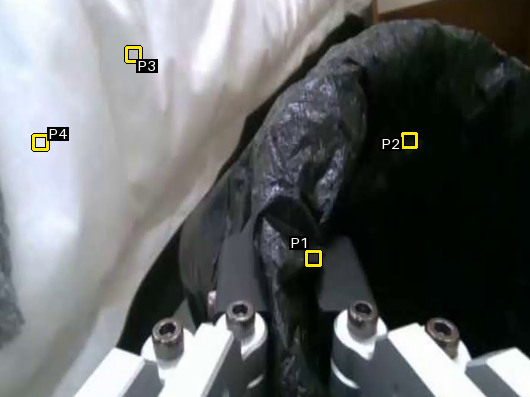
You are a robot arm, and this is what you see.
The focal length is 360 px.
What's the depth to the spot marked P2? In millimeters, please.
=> approximately 167 mm
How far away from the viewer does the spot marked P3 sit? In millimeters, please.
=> approximately 293 mm
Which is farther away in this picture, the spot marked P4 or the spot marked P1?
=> the spot marked P4
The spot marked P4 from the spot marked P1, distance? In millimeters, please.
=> approximately 188 mm
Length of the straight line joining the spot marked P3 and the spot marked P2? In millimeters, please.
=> approximately 222 mm
